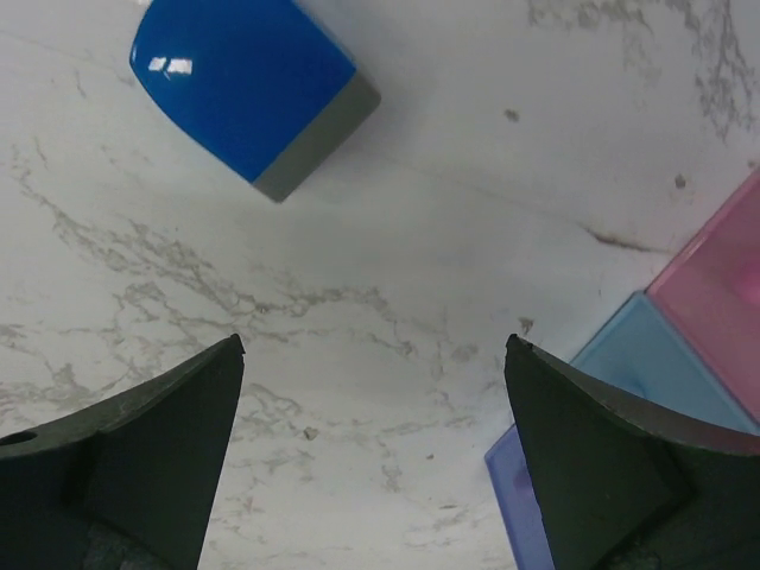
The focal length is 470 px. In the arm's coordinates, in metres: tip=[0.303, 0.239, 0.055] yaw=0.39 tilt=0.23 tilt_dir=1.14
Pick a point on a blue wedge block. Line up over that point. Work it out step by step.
Blue wedge block: at (244, 89)
Going straight down, the gripper lands at: (353, 268)
Offset right in the image ~ -0.027 m
Offset up in the image ~ 0.076 m
Image right, in the arm's axes = (cos(yaw), sin(yaw)) = (cos(0.39), sin(0.39)) = (0.925, 0.380)
Image up, in the arm's axes = (-sin(yaw), cos(yaw)) = (-0.380, 0.925)
Move = offset right * image right + offset up * image up = -0.027 * (0.925, 0.380) + 0.076 * (-0.380, 0.925) = (-0.054, 0.060) m
Target = tip + move = (0.303, 0.239) + (-0.054, 0.060) = (0.249, 0.299) m
Length of the move = sqrt((-0.054)**2 + 0.060**2) = 0.081 m
Already lined up (within 0.02 m)? 0.081 >= 0.02, so no
